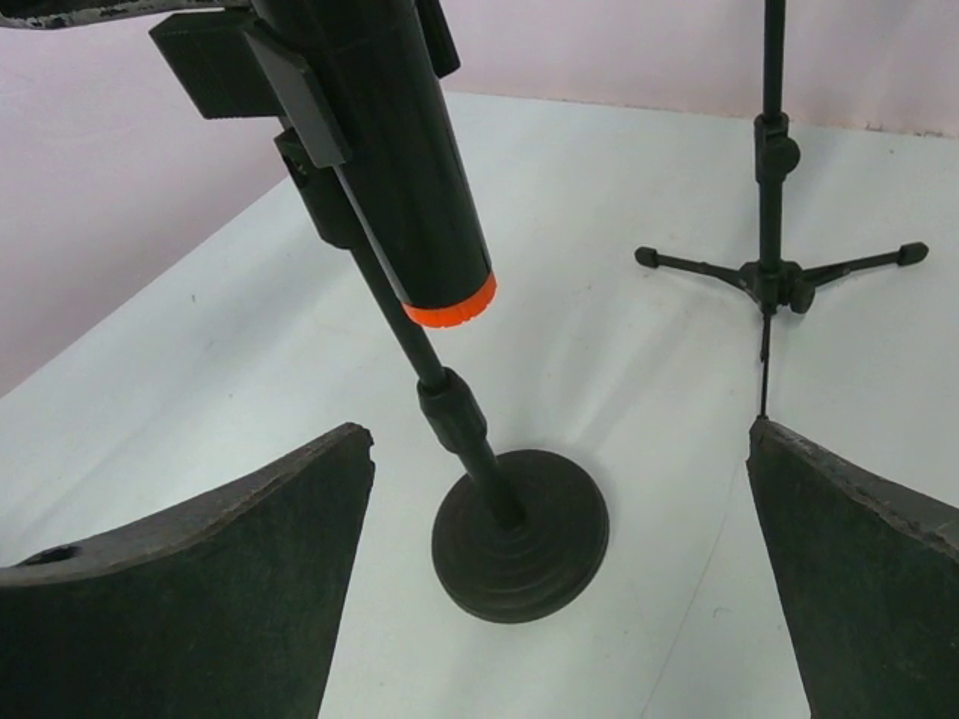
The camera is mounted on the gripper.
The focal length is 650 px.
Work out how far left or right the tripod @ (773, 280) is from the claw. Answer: 143 millimeters to the right.
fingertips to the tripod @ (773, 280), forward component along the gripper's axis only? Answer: Approximately 236 millimeters.
